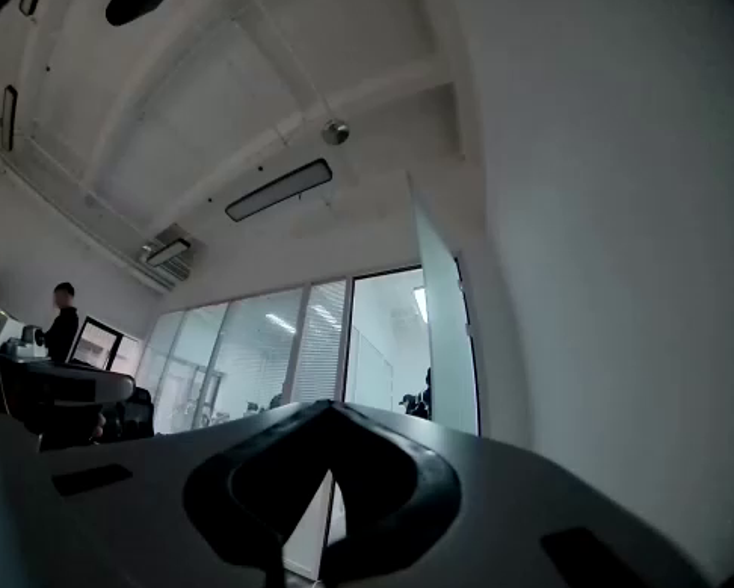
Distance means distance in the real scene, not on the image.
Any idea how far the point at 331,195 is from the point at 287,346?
1.74 m
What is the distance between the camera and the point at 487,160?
1.16 m
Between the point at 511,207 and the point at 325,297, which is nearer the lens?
the point at 511,207
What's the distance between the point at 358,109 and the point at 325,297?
1.72 m
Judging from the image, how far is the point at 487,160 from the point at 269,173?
2.36 m
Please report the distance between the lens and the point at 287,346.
1.87 m
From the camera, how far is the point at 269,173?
2.41 m
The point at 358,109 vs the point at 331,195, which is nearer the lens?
the point at 358,109
